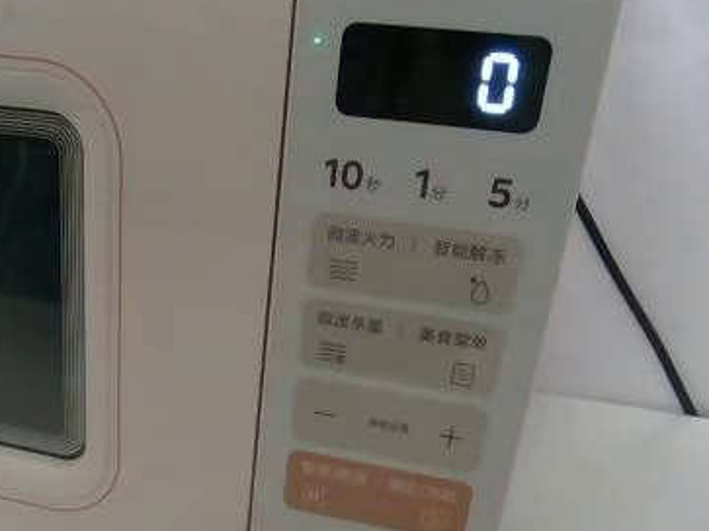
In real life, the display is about 0.053 metres long.
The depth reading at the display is 0.200 metres.
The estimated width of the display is 0.024 metres.
